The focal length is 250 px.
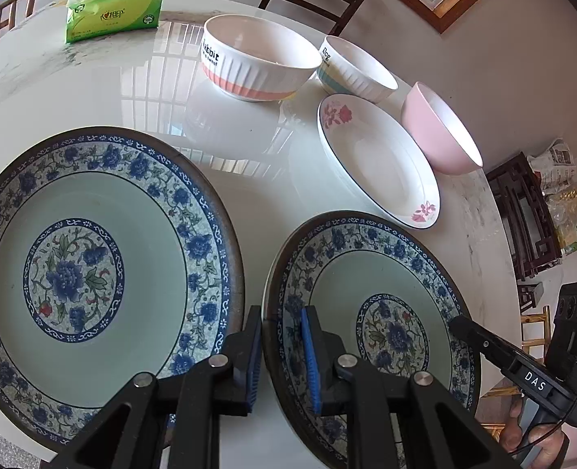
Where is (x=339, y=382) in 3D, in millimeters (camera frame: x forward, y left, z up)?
(69, -17, -48)

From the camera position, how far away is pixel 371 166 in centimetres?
26.2

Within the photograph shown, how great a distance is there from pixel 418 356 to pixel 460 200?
13.03 inches

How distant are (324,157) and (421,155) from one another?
0.150 meters

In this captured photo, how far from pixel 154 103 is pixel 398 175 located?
278mm

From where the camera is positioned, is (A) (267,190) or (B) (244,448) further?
(A) (267,190)

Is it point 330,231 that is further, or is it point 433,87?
point 433,87

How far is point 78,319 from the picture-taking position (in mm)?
94

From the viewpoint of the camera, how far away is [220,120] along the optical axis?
194mm

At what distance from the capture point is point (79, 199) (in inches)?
4.54

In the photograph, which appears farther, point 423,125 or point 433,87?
point 433,87

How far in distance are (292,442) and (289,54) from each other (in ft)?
1.143

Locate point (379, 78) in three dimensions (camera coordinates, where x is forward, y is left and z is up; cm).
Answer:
(29.5, -13.3, 22.9)

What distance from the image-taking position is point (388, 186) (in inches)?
10.31

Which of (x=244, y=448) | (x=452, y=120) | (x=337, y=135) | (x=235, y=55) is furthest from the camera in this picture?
(x=452, y=120)

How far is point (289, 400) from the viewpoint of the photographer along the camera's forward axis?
0.087 m

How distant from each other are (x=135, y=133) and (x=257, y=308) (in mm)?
132

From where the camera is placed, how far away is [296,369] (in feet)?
0.354

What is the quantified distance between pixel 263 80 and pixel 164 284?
167 mm

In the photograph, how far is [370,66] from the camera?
0.299 meters

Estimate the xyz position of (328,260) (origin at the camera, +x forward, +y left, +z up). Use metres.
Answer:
(0.159, -0.026, -0.017)

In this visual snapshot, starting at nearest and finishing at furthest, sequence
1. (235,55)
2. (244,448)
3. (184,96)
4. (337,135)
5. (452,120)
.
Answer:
(244,448), (235,55), (184,96), (337,135), (452,120)

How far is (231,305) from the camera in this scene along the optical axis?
12.4 centimetres
